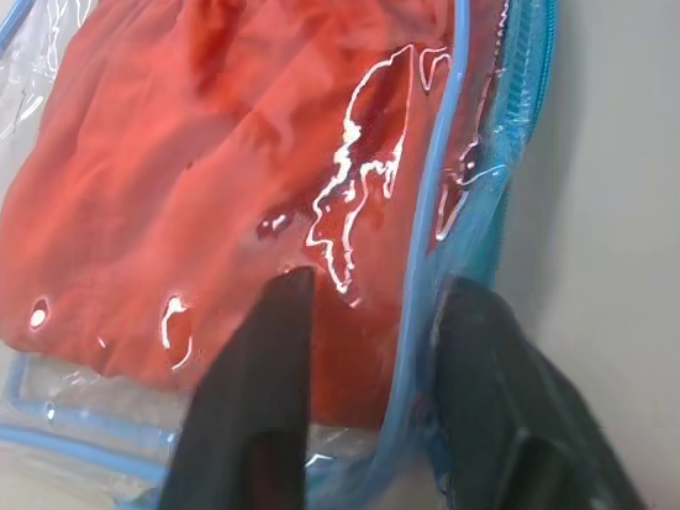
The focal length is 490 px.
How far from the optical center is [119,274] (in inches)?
4.96

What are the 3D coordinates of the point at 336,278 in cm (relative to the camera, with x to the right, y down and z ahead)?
(-0.1, 0.5, 9.9)

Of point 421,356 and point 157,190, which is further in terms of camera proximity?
point 157,190

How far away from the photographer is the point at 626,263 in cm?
11.2

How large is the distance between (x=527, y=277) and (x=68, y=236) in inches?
4.79

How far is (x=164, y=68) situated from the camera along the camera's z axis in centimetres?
13.5

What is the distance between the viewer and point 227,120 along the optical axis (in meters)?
0.123

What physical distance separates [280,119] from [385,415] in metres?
0.070

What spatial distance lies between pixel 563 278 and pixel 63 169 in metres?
0.140

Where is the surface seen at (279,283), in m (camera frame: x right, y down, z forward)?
(-0.011, 0.005, 0.087)

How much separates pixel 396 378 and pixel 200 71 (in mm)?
96

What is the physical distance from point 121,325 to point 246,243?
0.040 meters

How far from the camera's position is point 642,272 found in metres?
0.110

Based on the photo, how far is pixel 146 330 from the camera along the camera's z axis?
118mm

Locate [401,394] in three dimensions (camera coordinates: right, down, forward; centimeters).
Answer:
(1.1, 2.4, 8.4)

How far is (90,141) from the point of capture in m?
0.139

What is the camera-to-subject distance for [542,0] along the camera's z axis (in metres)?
0.121

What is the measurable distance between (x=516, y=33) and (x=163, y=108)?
9.1 cm

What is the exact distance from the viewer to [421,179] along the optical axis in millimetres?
97

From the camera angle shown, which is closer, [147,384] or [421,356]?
[421,356]
